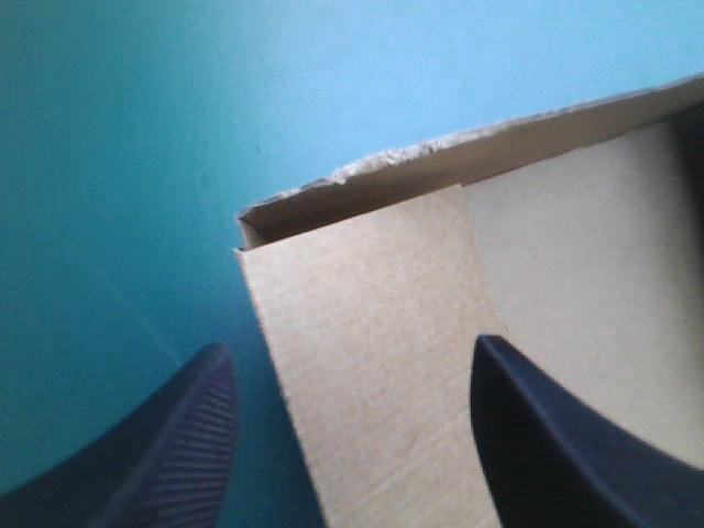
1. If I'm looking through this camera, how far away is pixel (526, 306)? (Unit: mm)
288
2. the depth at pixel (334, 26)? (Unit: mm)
305
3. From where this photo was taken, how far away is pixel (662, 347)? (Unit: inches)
11.3
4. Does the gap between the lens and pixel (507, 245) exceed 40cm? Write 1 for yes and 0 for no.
0
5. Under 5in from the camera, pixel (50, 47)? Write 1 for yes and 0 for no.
0
